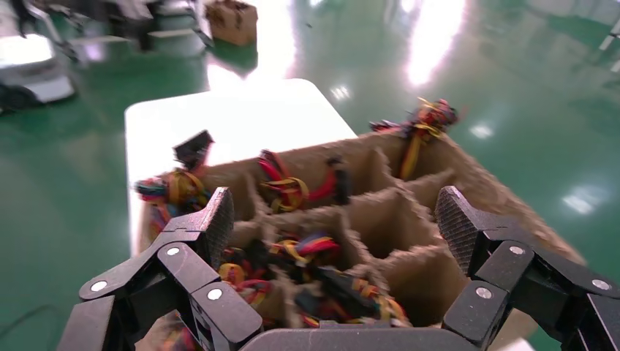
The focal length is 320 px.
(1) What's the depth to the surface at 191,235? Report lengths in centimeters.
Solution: 10.9 cm
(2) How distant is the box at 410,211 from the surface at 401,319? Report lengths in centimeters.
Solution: 14.0 cm
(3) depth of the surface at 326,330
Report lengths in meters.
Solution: 0.066 m
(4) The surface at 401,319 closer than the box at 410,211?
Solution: yes
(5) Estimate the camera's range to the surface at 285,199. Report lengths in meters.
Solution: 0.388 m
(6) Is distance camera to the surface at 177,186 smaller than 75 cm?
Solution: yes
